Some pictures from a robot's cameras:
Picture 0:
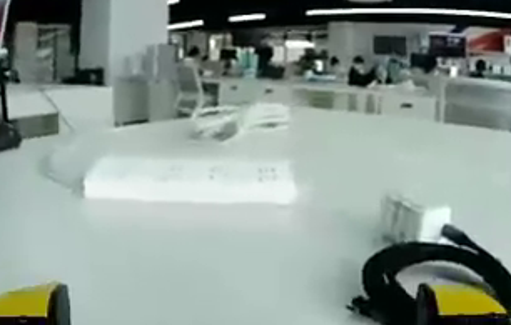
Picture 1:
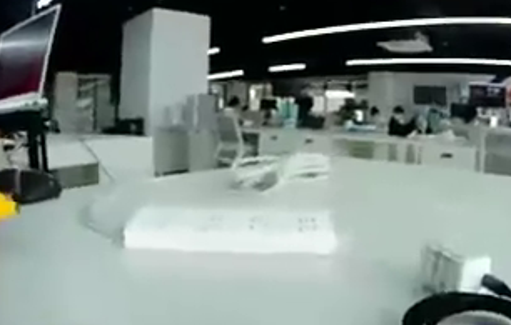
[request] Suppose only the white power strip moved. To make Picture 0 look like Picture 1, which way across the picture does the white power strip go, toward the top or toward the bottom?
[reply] toward the bottom
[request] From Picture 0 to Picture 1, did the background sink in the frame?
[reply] yes
